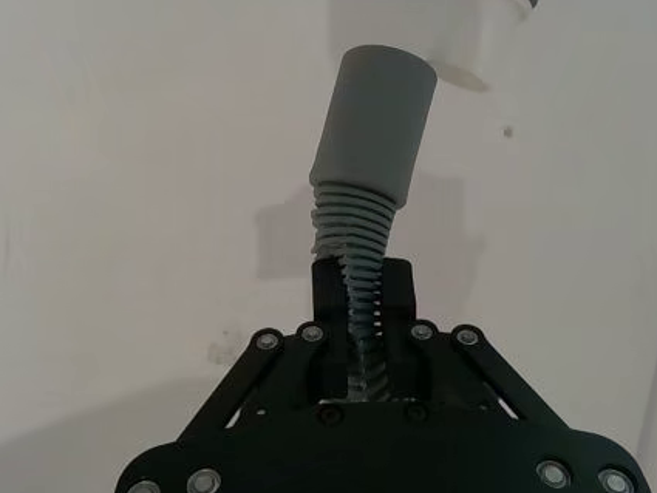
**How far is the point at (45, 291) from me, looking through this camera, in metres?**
About 0.243 m from the camera.

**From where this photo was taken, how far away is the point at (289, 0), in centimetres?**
I'd estimate 27.5 cm.

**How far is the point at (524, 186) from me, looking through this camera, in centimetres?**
That's 33.9 cm.

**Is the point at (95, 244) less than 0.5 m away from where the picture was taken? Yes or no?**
yes

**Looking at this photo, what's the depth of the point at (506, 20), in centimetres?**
Its depth is about 17.9 cm.

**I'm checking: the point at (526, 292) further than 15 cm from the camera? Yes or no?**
yes

